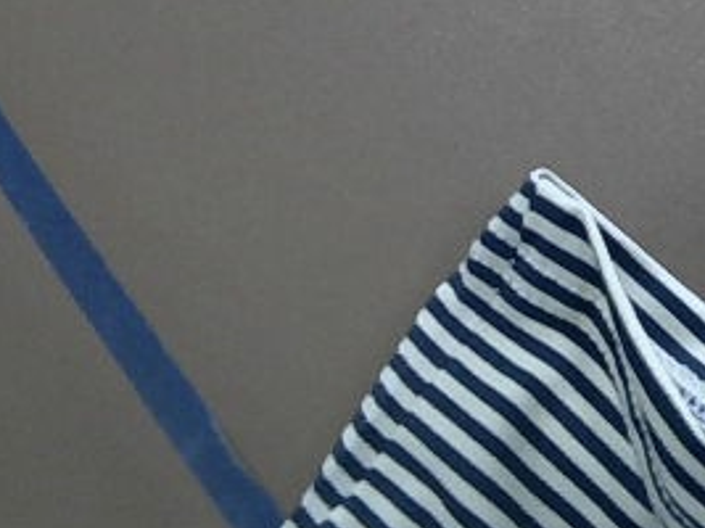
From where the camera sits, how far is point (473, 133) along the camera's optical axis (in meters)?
0.256

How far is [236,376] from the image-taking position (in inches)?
10.13

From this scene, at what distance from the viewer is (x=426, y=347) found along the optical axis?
23.7 cm

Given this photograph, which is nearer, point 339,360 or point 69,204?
point 339,360

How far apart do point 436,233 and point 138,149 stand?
2.91 inches

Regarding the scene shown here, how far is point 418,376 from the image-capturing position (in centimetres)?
23.6

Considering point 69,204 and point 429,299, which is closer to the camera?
point 429,299

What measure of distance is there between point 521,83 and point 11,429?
0.423ft

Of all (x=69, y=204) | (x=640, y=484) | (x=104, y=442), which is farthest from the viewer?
(x=69, y=204)

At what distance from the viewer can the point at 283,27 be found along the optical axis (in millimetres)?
280

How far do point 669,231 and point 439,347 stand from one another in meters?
0.050

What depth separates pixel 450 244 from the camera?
0.821ft

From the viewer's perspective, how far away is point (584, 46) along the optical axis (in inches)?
9.96

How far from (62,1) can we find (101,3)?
11 mm

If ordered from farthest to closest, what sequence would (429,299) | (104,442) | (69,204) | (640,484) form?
(69,204) → (104,442) → (429,299) → (640,484)

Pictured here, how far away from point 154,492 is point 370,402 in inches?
1.92

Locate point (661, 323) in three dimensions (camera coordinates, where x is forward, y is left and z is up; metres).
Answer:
(0.216, -0.056, -0.011)

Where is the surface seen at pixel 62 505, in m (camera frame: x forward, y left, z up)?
(0.262, 0.058, -0.049)

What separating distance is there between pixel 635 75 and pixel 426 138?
0.046 meters

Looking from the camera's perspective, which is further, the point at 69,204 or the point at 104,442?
the point at 69,204

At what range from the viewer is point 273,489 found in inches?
9.74

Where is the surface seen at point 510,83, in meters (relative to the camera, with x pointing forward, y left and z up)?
(0.256, -0.033, 0.038)

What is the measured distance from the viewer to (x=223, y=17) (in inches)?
11.29
